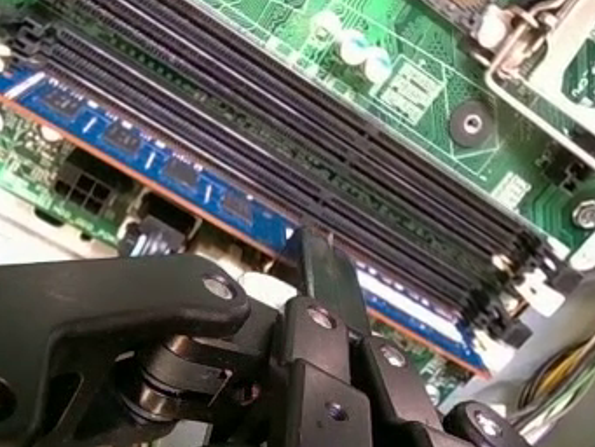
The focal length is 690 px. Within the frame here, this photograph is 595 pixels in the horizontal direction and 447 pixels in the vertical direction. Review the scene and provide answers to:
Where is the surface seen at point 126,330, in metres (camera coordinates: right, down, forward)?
(-0.024, 0.015, 0.094)

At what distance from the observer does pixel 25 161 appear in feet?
0.593

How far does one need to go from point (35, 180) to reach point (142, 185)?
0.100 ft

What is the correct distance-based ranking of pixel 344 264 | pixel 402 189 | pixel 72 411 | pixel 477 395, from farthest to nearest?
pixel 477 395 → pixel 402 189 → pixel 344 264 → pixel 72 411

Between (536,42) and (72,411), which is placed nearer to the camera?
(72,411)

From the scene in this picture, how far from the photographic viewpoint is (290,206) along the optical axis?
18.2 centimetres

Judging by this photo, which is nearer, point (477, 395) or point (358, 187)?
point (358, 187)

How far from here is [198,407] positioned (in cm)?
11.0

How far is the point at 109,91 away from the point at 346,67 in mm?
58

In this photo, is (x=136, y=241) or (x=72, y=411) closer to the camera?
(x=72, y=411)

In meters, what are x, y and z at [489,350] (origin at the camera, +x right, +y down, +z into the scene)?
(0.053, 0.035, 0.189)

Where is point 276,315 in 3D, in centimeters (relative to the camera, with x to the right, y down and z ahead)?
(-0.4, 1.7, 12.6)

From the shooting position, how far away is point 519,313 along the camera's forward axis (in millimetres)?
190

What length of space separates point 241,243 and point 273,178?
0.019 meters

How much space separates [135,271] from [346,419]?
39 millimetres

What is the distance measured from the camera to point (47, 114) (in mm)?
148

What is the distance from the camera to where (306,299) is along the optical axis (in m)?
0.130

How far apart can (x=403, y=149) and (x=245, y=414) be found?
0.309 ft

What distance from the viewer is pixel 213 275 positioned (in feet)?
0.386

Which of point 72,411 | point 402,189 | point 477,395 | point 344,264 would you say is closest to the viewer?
point 72,411

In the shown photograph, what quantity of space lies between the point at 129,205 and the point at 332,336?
0.263 ft

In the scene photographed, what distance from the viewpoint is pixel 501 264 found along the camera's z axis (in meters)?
0.192

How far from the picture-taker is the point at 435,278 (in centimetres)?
19.4
